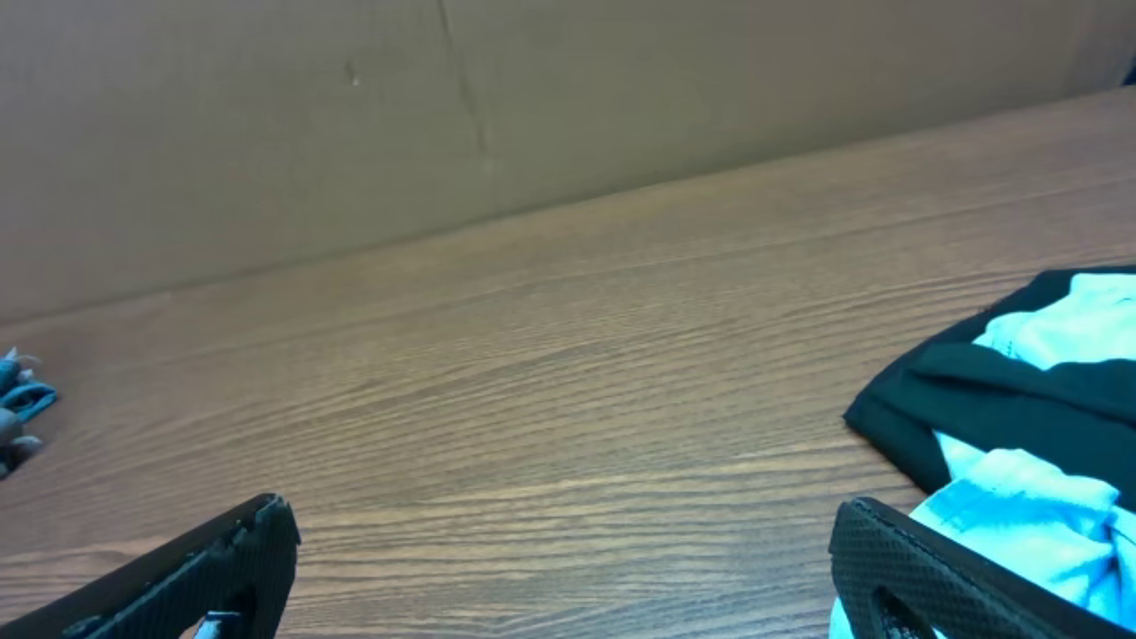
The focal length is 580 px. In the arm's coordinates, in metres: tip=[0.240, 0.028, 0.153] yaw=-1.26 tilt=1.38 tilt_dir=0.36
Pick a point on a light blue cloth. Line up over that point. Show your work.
Light blue cloth: at (1039, 517)
Going straight down, the gripper lands: below the image
Offset right in the image ~ 0.145 m
Offset up in the image ~ 0.071 m
Image right, in the arm's axes = (cos(yaw), sin(yaw)) = (cos(-1.26), sin(-1.26)) = (0.306, -0.952)
Image up, in the arm's axes = (-sin(yaw), cos(yaw)) = (0.952, 0.306)
Move = offset right * image right + offset up * image up = 0.145 * (0.306, -0.952) + 0.071 * (0.952, 0.306) = (0.112, -0.116) m
Goal = tip + move = (0.240, 0.028) + (0.112, -0.116) = (0.352, -0.088) m
Distance to move = sqrt(0.112**2 + (-0.116)**2) = 0.161 m
Lined up already (within 0.02 m)? 0.161 >= 0.02, so no
